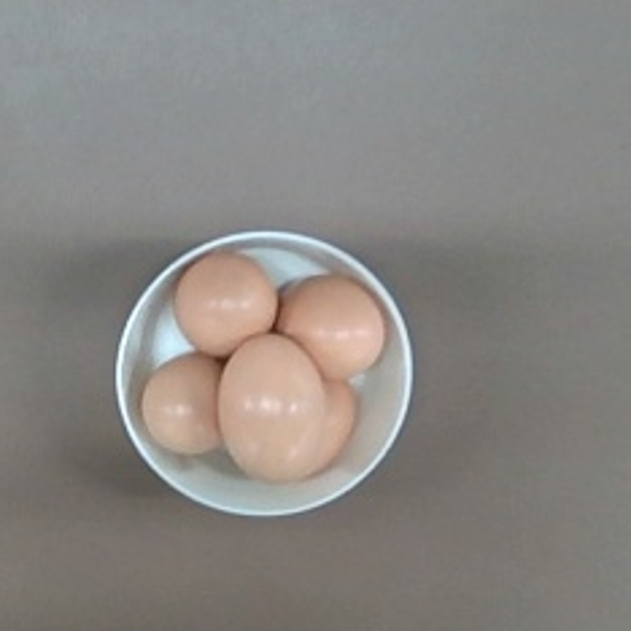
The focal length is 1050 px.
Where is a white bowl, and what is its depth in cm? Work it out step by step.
Location: (289, 257)
Edge pixels: (117, 374), (411, 374)
Apparent size = 411 - 117 = 294 px
Actual size ≈ 12.0 cm
Depth = focal length · actual size / apparent size = 1050 · 12.0 / 294 = 42.9 cm
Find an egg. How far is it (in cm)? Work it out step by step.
Location: (222, 300)
Edge pixels: (179, 327), (264, 276)
Apparent size = √((264 - 179)² + (327 - 276)²) = 99 px
Actual size ≈ 3.9 cm
Depth = focal length · actual size / apparent size = 1050 · 3.9 / 99 = 41.4 cm
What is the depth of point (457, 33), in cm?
42.9
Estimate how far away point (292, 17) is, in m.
0.427
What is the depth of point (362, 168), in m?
0.445
